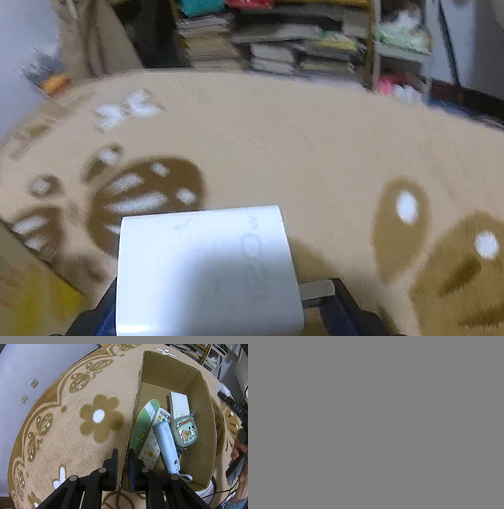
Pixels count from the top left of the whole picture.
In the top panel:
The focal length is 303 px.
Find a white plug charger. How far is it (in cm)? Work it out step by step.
Position in the image: (206, 274)
Endpoints: (116, 286), (294, 273)
Size in the image = sqrt((294 - 116)**2 + (286 - 273)**2) = 178 px
True size ~ 6.0 cm
Depth = focal length * true size / size in the image = 303 * 6.0 / 178 = 10.2 cm
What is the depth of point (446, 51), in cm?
82.5
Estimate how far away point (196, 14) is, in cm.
89.3
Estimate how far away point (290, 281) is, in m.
0.097
